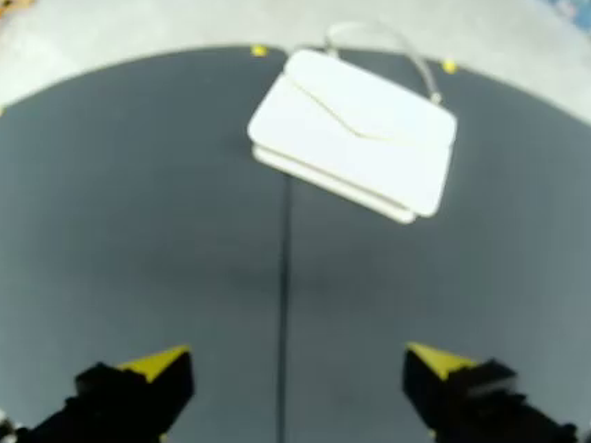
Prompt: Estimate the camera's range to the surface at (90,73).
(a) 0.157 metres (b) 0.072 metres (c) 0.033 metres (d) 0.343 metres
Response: d

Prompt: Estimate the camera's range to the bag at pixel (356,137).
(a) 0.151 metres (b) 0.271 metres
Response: b

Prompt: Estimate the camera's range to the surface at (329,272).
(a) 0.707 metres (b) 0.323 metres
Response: b

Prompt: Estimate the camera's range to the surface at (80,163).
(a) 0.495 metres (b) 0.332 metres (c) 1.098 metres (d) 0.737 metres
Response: b

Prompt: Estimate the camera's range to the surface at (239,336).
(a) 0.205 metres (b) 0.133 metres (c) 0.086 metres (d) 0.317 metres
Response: d

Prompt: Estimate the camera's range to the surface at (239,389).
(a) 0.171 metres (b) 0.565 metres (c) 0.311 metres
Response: c

